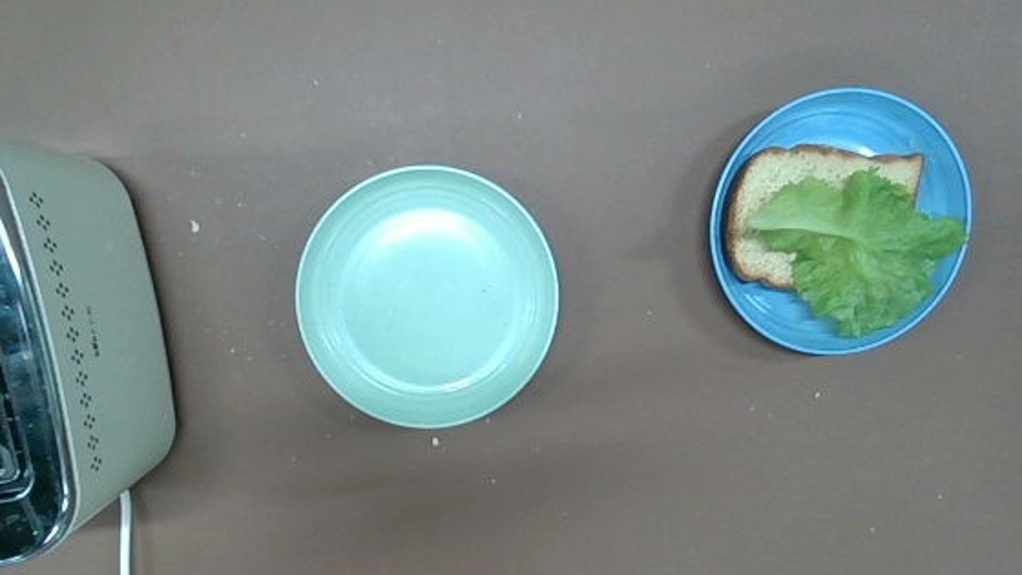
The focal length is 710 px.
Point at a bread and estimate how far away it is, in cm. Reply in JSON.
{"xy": [772, 168], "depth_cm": 52.4}
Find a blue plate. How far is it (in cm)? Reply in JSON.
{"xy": [862, 119], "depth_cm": 53.4}
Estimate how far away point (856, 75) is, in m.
0.536
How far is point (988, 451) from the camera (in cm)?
58.2
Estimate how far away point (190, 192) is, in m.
0.544
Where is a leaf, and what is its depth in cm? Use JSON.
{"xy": [865, 247], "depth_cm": 51.0}
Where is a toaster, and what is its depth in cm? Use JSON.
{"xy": [6, 291], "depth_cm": 37.3}
